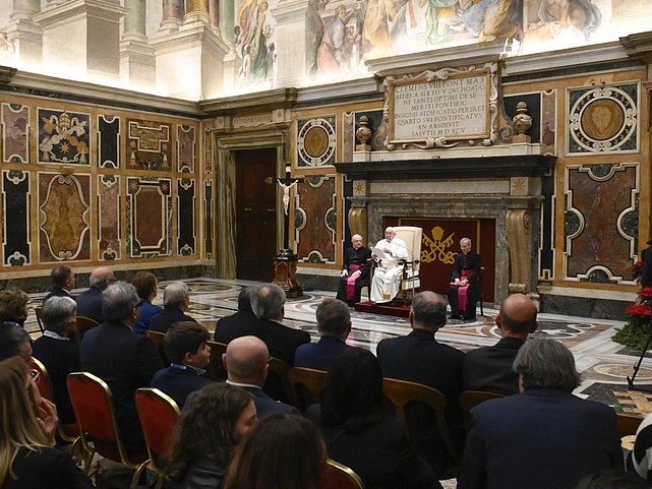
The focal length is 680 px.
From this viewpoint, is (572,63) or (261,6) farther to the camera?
(261,6)

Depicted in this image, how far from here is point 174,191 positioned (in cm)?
1393

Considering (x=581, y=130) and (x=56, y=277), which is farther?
(x=581, y=130)

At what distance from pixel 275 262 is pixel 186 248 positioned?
2.58m

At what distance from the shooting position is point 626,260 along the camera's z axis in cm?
975

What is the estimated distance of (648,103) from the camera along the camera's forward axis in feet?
30.9

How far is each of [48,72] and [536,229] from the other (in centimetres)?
878

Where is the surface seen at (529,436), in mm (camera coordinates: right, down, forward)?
(665, 631, 2276)

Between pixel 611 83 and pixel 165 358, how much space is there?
25.5 feet

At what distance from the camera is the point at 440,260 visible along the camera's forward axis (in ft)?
37.5

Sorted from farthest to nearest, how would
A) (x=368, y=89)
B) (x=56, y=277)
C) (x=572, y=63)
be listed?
(x=368, y=89), (x=572, y=63), (x=56, y=277)

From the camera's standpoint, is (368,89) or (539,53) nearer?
(539,53)

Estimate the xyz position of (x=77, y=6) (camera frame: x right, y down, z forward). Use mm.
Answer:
(-4512, -4325, 12062)

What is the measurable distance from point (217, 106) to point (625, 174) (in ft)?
25.7

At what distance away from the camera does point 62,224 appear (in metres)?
12.0

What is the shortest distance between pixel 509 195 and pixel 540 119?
1.22 m

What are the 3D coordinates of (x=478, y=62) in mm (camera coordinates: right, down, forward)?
(2367, -2843, 10769)

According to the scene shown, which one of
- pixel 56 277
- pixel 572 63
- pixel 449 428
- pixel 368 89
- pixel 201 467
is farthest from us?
pixel 368 89

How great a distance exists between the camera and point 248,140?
13739 mm

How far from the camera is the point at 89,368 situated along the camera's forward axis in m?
3.80

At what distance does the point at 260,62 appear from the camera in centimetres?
1388

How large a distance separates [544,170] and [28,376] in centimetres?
921

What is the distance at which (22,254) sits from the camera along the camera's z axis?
1155cm
